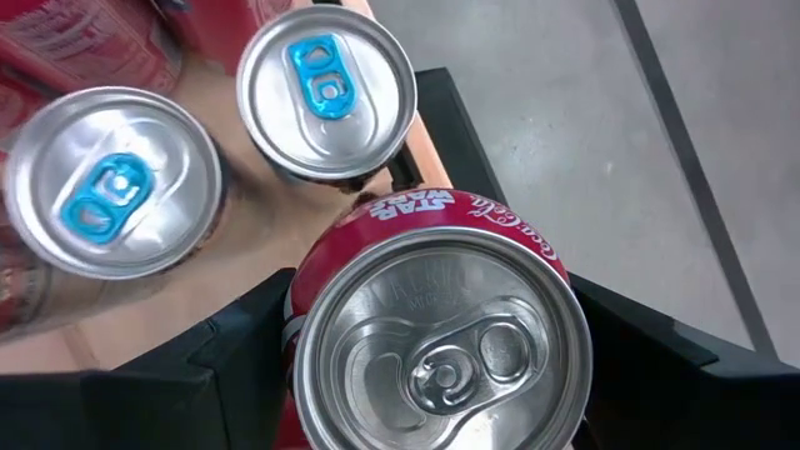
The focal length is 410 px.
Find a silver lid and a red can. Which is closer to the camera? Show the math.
Silver lid: at (326, 85), depth: about 12.2 cm
Red can: at (215, 24), depth: about 17.4 cm
Comparison: 12.2 < 17.4
Closer: silver lid
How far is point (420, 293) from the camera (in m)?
0.079
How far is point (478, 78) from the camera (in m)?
1.250
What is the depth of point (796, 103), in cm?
145.8
